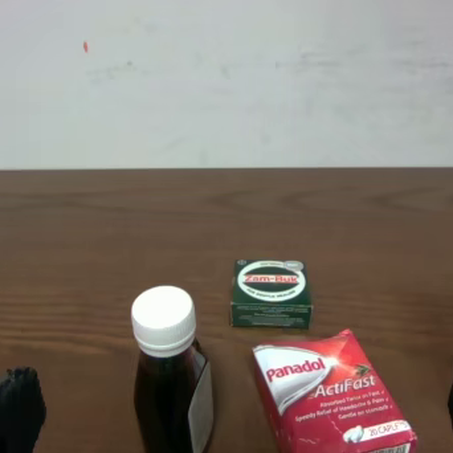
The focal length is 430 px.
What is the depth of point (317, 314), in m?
0.357
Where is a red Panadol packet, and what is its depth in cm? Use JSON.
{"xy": [343, 431], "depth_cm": 22.8}
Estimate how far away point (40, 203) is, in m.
0.543
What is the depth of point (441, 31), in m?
0.513
